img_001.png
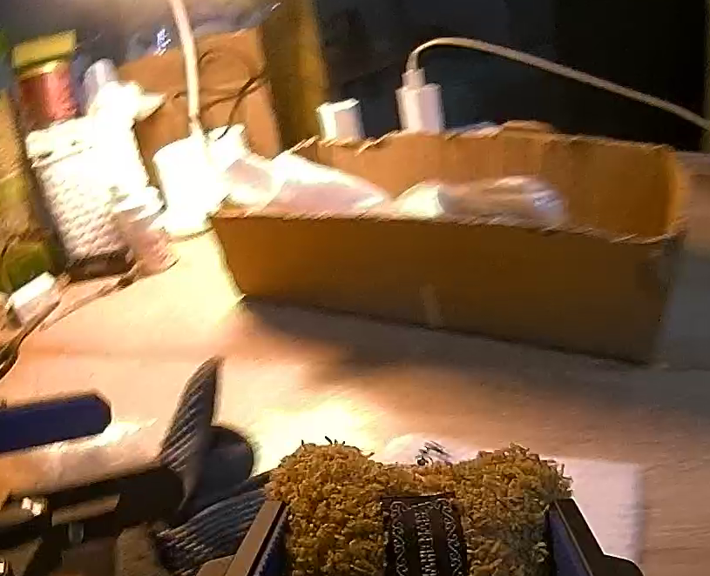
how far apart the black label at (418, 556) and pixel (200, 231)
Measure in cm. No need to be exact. Somewhere around 43 cm.
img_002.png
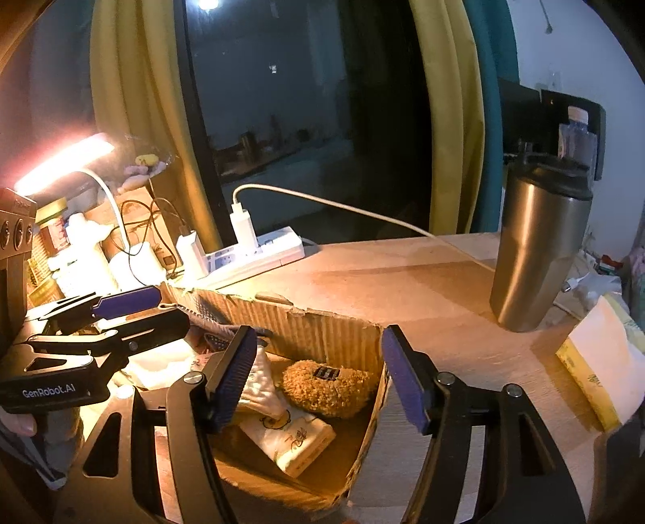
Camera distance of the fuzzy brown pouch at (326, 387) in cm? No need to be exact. Close to 15 cm.
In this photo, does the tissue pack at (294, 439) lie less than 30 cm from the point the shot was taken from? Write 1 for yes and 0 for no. 1
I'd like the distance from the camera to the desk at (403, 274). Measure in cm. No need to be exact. It's roughly 31 cm from the lens.
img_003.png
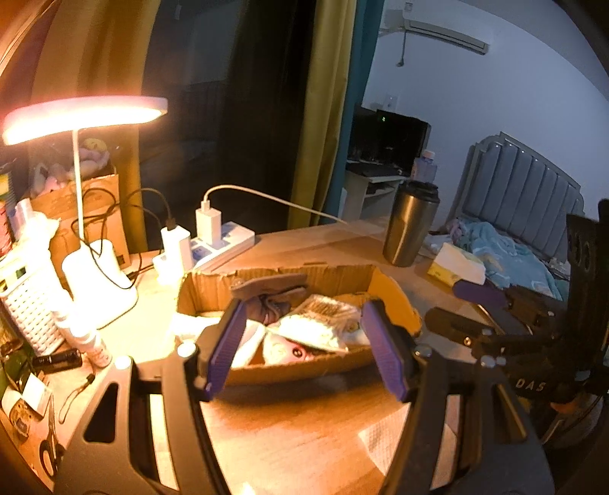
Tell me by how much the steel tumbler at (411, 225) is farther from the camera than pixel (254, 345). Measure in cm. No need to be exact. 16 cm farther.
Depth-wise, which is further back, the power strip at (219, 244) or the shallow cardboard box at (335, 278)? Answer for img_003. Probably the power strip.
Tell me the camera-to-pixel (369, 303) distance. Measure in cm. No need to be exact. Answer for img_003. It's roughly 11 cm from the lens.
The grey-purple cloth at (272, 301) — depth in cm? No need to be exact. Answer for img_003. Close to 27 cm.
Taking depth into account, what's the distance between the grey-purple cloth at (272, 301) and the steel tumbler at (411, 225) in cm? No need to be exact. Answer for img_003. About 29 cm, straight-line.
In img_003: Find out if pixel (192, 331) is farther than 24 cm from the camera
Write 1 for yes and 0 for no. 0
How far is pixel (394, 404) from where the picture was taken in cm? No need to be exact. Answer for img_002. 17 cm, roughly.
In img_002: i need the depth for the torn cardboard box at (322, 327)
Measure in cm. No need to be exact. Its depth is about 18 cm.
